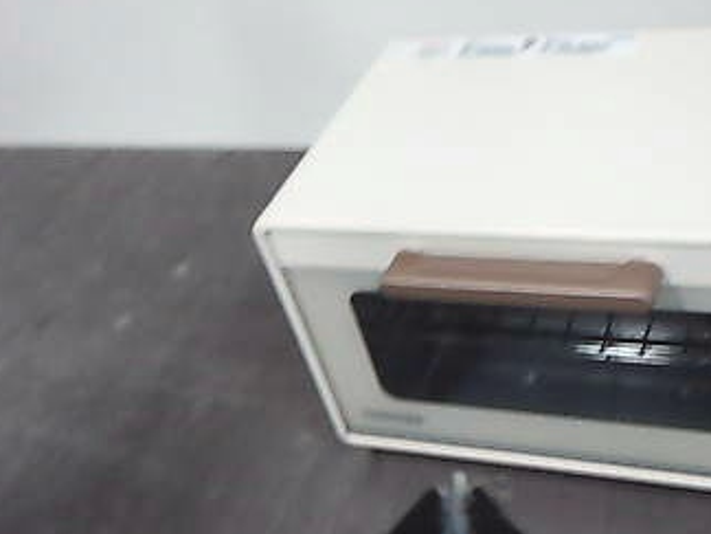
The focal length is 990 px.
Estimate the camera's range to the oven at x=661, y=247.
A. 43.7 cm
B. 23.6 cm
A
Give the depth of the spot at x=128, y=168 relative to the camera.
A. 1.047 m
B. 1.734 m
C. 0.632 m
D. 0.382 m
A
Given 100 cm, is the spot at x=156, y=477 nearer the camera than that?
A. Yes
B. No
A
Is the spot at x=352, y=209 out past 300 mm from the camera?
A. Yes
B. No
A
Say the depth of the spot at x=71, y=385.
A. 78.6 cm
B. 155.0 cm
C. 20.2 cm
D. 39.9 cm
A
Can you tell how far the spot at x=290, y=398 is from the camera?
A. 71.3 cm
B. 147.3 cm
A
